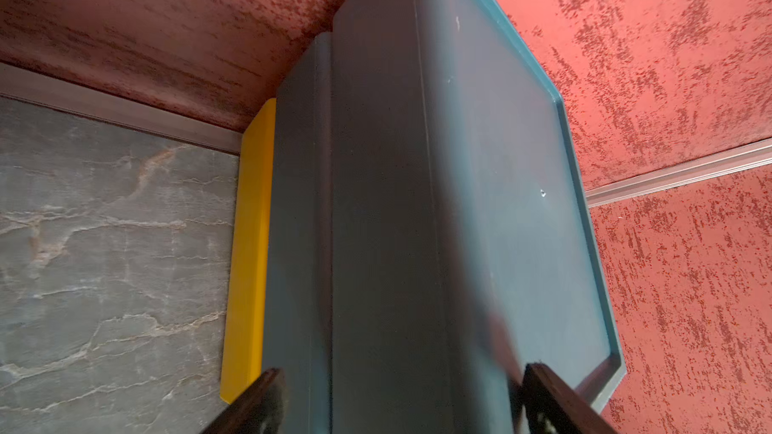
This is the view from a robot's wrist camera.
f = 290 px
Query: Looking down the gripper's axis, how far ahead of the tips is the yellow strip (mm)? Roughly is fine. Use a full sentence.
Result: In the gripper's forward direction, the gap from the tips to the yellow strip measures 113 millimetres.
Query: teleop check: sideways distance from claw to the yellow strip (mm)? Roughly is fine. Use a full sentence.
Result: With respect to the gripper tips, the lateral displacement of the yellow strip is 109 millimetres left.
